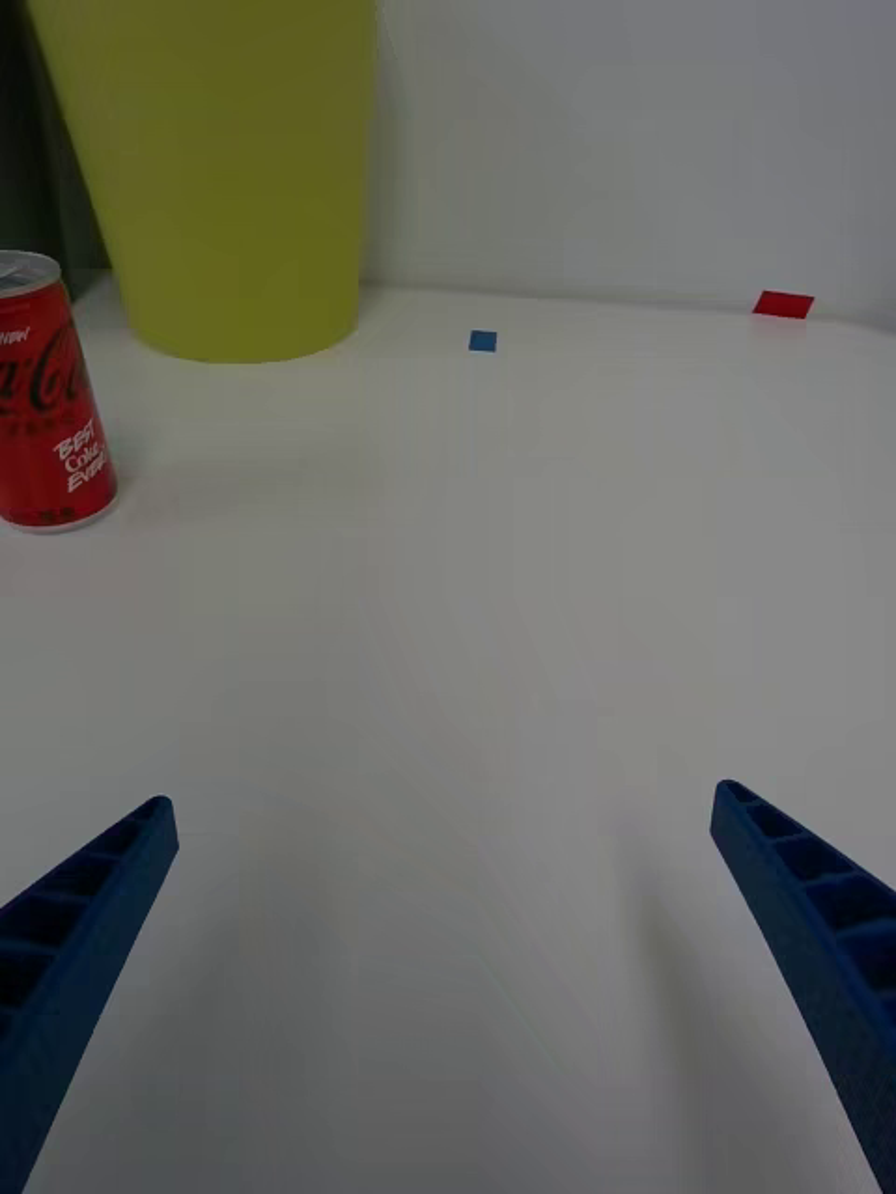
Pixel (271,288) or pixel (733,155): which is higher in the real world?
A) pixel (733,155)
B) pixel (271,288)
A)
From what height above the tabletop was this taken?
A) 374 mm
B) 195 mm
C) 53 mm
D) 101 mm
B)
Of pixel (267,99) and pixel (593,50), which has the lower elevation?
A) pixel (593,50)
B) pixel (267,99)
B)
